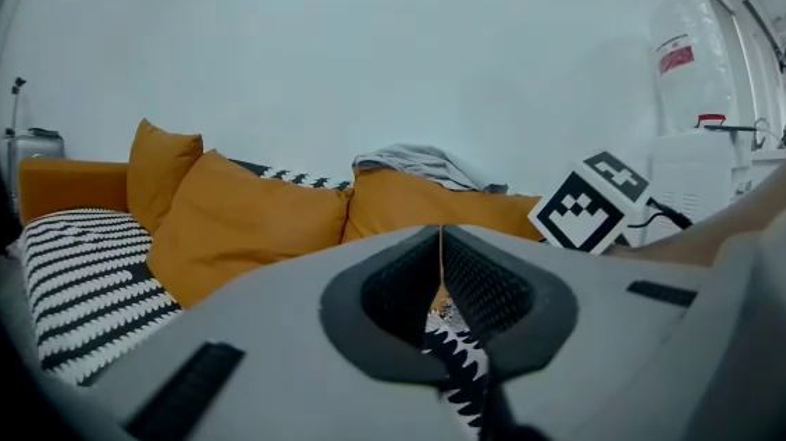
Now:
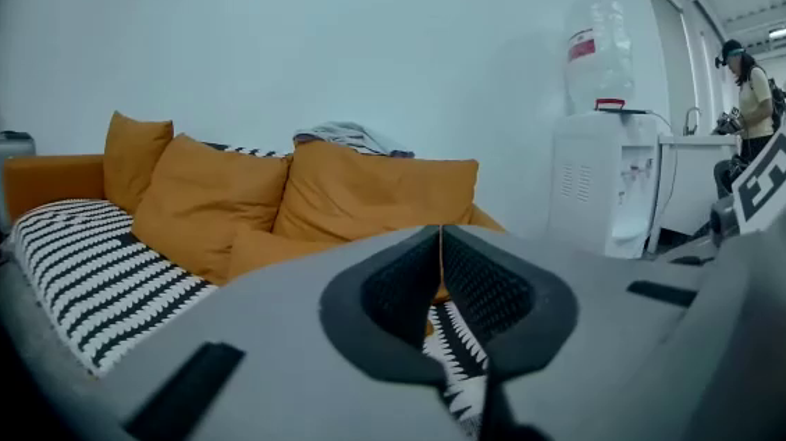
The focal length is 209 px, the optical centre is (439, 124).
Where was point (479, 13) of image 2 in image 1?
[561, 19]
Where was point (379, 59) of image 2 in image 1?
[454, 71]
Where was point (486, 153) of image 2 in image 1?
hidden
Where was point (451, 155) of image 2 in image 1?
[543, 187]
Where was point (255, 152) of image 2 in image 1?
[301, 178]
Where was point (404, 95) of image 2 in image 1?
[486, 114]
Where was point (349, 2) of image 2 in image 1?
[416, 8]
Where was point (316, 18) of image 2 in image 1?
[379, 26]
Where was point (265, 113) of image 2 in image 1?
[317, 132]
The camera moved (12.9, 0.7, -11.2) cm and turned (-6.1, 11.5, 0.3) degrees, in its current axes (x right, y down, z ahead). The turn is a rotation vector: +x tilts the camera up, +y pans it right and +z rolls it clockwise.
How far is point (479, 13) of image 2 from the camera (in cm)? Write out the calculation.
Match in image 1: (561, 19)
Lens distortion: too large to triangulate
Depth ~ 73.8 cm
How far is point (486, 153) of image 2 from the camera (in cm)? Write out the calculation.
Match in image 1: hidden, so can't triangulate
Depth ~ 71.5 cm
